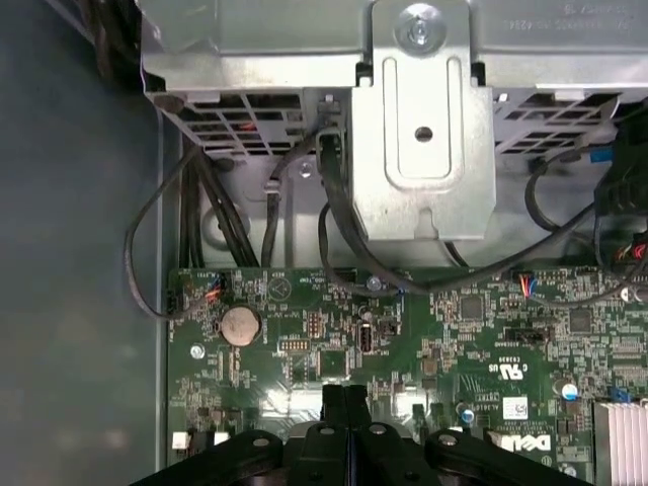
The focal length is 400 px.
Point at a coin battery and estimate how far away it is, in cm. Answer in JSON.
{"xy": [240, 325], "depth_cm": 20.8}
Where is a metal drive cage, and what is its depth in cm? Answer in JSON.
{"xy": [419, 120], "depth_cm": 13.5}
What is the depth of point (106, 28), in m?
0.135
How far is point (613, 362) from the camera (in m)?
0.211
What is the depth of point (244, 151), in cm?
21.5
